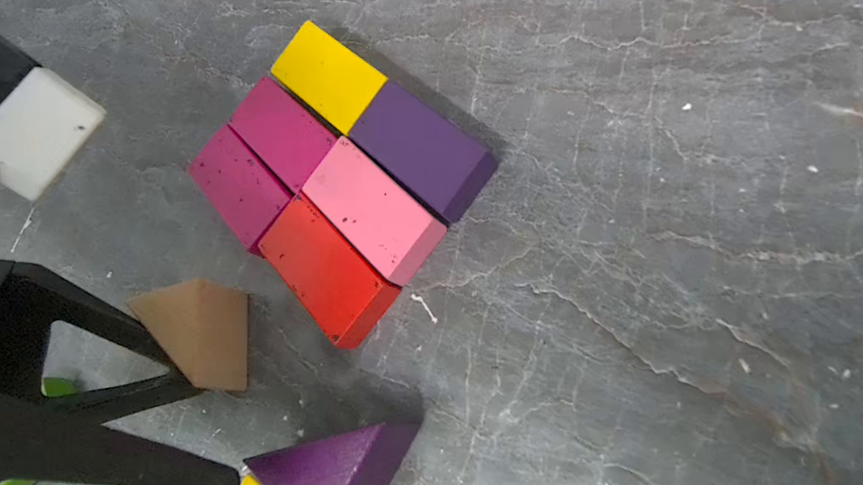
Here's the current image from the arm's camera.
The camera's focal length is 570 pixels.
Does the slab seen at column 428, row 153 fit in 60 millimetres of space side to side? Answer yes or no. yes
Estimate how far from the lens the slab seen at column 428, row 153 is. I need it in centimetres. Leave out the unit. 22.9
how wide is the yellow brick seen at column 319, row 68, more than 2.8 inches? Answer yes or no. no
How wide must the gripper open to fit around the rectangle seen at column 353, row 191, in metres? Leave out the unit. 0.029
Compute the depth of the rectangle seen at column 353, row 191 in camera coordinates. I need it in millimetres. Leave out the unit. 236
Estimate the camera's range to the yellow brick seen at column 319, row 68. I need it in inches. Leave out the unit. 10.3
